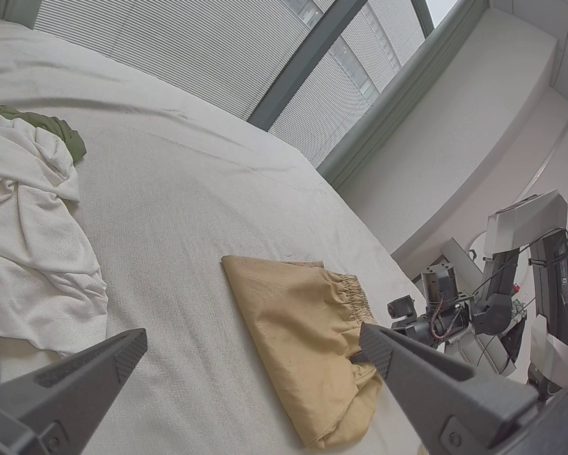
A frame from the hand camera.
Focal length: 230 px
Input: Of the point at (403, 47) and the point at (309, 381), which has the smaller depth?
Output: The point at (309, 381)
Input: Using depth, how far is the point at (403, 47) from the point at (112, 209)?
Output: About 2143mm
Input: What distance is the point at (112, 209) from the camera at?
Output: About 234mm
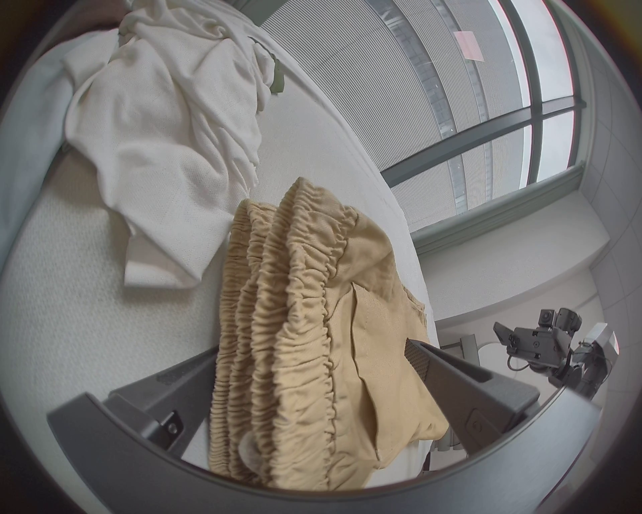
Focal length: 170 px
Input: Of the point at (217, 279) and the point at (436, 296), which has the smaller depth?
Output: The point at (217, 279)
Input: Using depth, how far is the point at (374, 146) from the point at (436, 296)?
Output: About 1588mm
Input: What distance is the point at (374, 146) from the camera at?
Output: About 1111mm
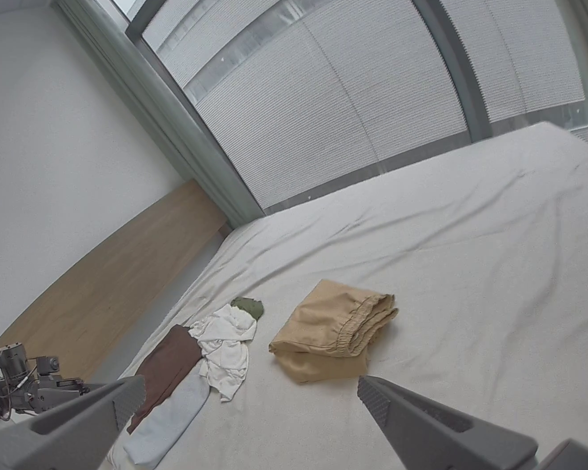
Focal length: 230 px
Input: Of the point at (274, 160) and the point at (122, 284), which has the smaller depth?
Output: The point at (122, 284)
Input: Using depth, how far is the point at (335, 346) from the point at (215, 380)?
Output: About 342mm
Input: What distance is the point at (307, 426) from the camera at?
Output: About 334mm
